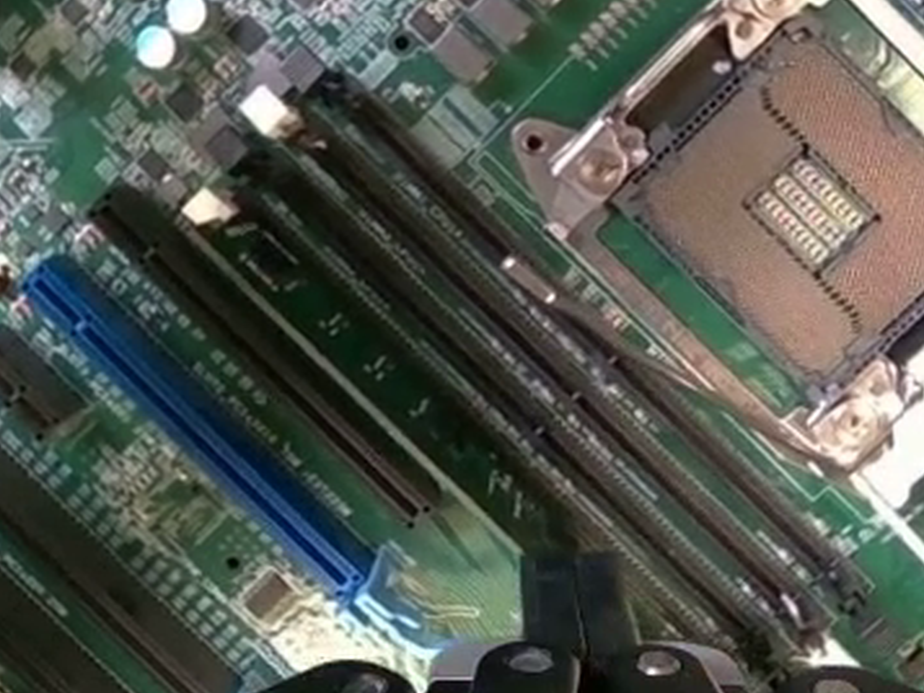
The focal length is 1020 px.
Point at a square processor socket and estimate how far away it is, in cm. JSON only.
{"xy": [795, 195], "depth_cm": 19.8}
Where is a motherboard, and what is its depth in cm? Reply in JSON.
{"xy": [418, 197], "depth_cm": 20.3}
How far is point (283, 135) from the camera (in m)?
0.190
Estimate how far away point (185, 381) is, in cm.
20.7
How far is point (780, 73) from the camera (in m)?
0.195
